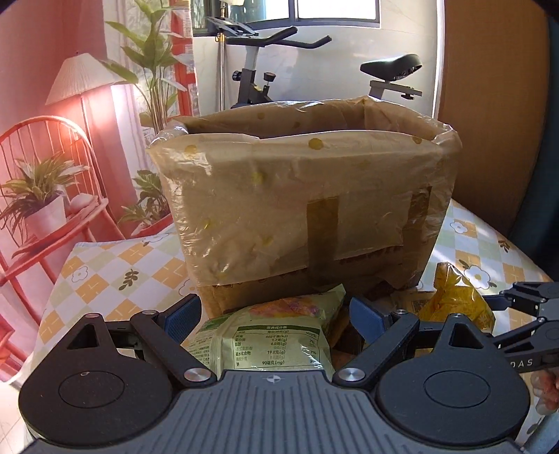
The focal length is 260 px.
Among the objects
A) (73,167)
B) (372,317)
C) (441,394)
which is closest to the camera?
(441,394)

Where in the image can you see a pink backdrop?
(53,109)

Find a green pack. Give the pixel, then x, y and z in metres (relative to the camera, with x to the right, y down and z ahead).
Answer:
(280, 335), at (0.004, 0.064, 0.159)

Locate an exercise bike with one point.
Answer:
[247, 85]

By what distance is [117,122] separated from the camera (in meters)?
0.654

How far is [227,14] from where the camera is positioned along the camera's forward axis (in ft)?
3.837

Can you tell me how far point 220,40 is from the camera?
1.171 m

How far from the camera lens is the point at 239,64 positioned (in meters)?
1.270

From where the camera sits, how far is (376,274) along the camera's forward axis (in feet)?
0.931

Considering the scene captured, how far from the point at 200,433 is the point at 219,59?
5.433 ft

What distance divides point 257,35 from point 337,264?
118.1 centimetres

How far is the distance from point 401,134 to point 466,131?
496 millimetres

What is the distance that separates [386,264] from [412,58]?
2.541 ft

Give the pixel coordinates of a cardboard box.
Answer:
[304, 210]

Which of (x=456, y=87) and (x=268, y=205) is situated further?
(x=456, y=87)

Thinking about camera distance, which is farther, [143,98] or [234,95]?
[234,95]

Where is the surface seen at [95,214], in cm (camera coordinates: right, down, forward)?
(-56.0, -6.5, 68.4)

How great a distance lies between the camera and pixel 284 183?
0.631 ft

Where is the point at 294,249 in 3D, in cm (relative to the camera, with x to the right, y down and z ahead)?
(1.8, 1.2, 23.2)

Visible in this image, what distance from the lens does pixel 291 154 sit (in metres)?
0.176

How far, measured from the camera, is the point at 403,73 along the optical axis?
685mm
